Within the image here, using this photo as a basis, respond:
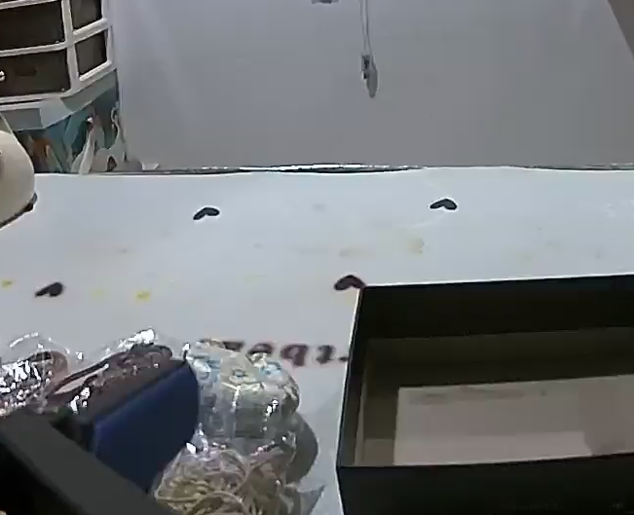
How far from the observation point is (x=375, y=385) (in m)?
0.517

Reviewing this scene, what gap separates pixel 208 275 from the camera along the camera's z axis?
69.4cm

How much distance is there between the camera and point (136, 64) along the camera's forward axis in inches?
60.36

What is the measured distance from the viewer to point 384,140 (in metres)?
1.493

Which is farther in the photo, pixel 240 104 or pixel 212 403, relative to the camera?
pixel 240 104

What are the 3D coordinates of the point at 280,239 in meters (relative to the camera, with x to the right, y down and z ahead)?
(-0.037, -0.019, 0.741)

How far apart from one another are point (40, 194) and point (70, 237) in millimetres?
158

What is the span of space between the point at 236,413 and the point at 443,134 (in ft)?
3.678

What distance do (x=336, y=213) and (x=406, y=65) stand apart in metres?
0.734

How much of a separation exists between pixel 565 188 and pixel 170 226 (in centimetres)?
44.1

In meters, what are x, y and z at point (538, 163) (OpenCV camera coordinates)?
(0.457, -0.194, 1.445)

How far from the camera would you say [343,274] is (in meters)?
0.670

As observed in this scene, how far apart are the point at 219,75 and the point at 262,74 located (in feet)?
0.317

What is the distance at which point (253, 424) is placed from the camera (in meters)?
0.443

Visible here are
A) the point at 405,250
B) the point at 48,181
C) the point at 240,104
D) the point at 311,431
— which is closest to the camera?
the point at 311,431

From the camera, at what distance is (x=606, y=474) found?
1.114 feet

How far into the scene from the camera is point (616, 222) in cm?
69.2

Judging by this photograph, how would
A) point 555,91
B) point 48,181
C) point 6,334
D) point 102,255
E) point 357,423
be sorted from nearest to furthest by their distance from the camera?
point 357,423
point 6,334
point 102,255
point 48,181
point 555,91

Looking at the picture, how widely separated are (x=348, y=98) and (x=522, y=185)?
744mm

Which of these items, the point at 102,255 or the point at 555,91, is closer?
the point at 102,255

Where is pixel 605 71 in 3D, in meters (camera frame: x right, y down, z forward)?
(0.572, -0.370, 1.333)

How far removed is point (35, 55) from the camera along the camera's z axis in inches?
51.56
